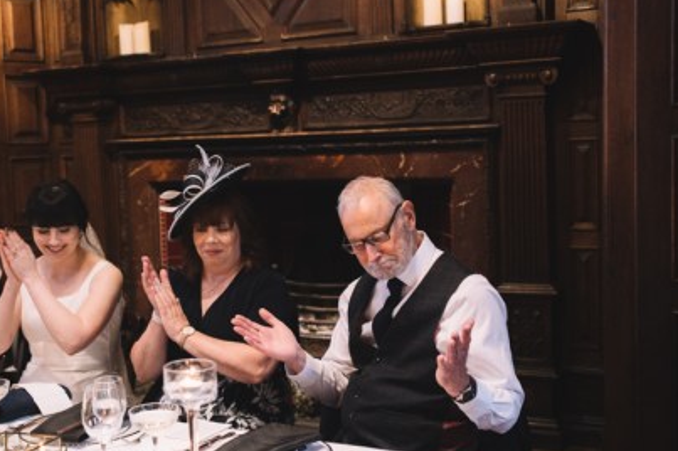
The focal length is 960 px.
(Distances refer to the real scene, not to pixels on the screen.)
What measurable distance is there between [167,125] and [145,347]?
2758 millimetres

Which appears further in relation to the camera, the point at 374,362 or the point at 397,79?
the point at 397,79

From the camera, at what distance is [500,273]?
4381mm

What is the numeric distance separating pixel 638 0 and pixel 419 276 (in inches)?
42.5

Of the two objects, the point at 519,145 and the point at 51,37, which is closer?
the point at 519,145

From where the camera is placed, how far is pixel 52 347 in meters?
2.90

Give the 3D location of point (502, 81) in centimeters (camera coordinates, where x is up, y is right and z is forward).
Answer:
(63, 72, 426)

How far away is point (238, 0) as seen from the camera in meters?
5.14

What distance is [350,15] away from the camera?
479cm

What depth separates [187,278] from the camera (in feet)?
9.31

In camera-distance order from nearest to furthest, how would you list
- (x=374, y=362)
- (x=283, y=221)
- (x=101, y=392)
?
(x=101, y=392) < (x=374, y=362) < (x=283, y=221)

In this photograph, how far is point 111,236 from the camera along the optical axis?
218 inches

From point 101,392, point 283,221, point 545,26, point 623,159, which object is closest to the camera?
point 101,392

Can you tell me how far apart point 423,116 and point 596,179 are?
857mm

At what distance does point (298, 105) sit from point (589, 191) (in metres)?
1.53

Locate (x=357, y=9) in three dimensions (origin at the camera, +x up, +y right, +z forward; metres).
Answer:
(1.07, 0.09, 4.77)

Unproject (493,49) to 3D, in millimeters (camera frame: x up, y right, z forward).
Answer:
(764, 672, 4218)

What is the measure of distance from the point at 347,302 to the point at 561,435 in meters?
2.01

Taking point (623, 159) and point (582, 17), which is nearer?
point (623, 159)

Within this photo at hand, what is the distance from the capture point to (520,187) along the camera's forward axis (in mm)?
4289

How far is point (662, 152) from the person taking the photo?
2.79 metres

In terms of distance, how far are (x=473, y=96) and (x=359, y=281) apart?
2.06 meters

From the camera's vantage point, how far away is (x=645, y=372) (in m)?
2.87
